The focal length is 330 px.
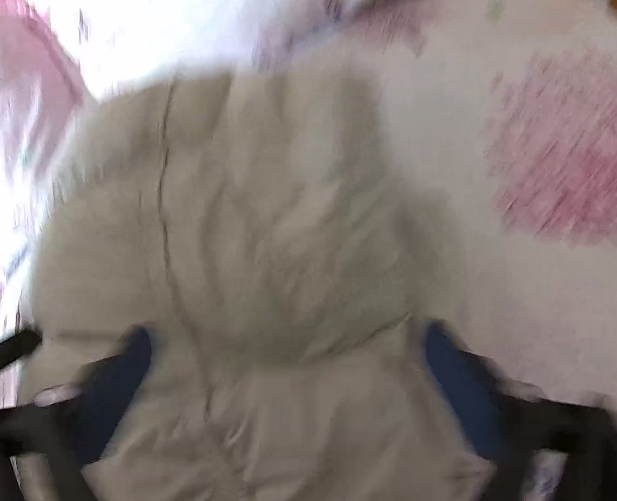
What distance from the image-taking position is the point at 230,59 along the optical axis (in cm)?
31.8

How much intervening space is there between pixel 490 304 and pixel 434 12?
0.296m

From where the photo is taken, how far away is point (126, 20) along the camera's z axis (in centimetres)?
25.3

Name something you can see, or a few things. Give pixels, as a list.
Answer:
- jacket (263, 203)

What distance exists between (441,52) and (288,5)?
0.163 metres

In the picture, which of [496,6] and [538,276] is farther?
[496,6]

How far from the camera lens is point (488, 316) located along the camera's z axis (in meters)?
0.164

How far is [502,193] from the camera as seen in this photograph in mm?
184

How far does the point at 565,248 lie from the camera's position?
0.154 m

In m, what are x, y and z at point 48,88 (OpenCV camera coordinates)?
(-0.359, -0.221, 0.307)

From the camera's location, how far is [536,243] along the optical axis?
6.45 inches

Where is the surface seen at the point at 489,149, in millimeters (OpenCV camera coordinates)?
(127, -68, 197)

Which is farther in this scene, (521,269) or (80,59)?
(80,59)

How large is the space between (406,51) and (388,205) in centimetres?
16.8

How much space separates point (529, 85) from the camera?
194mm

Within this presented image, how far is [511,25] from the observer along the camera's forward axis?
0.710ft

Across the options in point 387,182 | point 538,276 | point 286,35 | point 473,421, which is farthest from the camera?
point 286,35

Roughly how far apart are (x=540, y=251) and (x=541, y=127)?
0.313 feet
